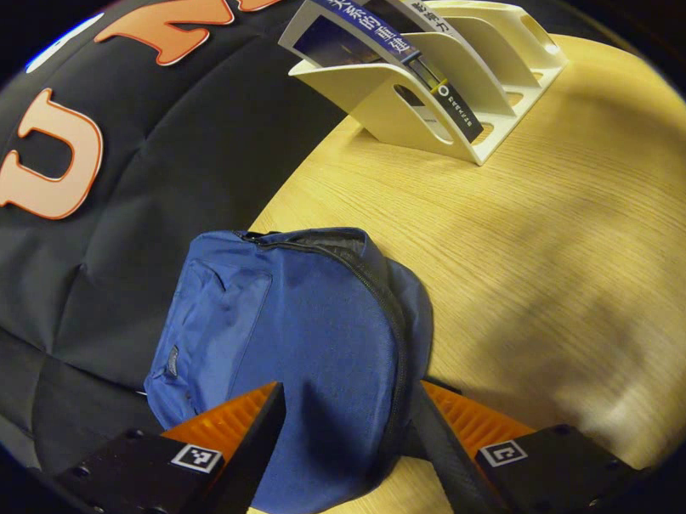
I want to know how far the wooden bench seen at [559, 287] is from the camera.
5.2 inches
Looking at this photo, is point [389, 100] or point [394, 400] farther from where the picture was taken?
point [389, 100]
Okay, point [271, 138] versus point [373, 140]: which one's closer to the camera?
point [373, 140]
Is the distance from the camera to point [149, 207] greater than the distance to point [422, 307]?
yep
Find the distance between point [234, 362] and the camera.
8.6 inches
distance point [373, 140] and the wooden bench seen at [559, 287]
14.3 inches
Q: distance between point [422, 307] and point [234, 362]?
6.9 inches
